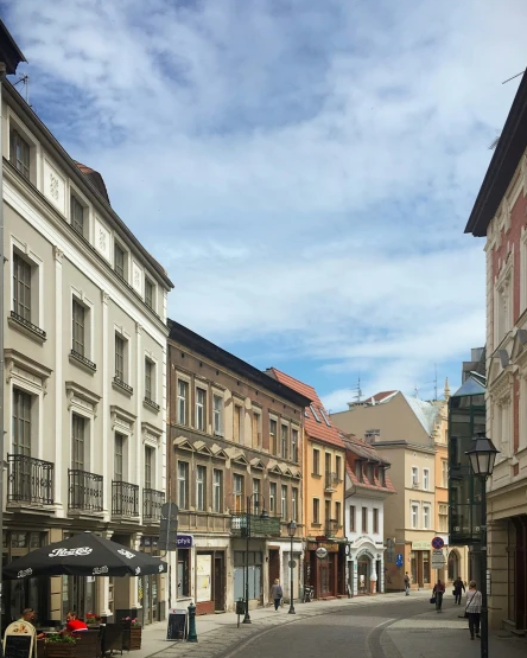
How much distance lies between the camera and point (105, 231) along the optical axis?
31380 mm

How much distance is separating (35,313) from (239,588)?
1007 inches

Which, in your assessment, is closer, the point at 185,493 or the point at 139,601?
the point at 139,601

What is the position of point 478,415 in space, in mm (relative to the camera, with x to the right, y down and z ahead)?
(8275, 3329, 43372)

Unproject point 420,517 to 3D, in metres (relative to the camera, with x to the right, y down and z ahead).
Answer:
(10.90, 13.08, 78.47)

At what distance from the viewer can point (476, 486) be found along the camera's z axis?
43834 mm

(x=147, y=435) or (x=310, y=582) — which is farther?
(x=310, y=582)

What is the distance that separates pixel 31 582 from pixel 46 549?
2324 mm

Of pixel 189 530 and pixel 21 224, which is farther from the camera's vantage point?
pixel 189 530

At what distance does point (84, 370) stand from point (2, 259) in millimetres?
7196

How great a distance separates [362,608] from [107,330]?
26.1 metres

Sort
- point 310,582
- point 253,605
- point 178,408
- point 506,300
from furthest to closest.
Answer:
1. point 310,582
2. point 253,605
3. point 178,408
4. point 506,300

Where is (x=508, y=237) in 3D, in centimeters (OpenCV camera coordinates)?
(725, -270, 3330)

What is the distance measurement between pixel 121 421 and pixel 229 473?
14.7 meters

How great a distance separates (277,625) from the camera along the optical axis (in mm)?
38299

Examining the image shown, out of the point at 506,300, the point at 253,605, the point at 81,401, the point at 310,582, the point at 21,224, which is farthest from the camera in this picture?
the point at 310,582

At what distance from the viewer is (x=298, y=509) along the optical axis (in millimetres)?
57672

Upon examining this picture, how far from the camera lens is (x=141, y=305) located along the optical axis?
3553cm

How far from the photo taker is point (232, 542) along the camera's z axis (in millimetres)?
46872

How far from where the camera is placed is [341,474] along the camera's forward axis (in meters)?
65.2

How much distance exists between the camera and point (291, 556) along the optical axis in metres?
52.1

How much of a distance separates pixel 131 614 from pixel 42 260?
9.33 m

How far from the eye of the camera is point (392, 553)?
74294mm
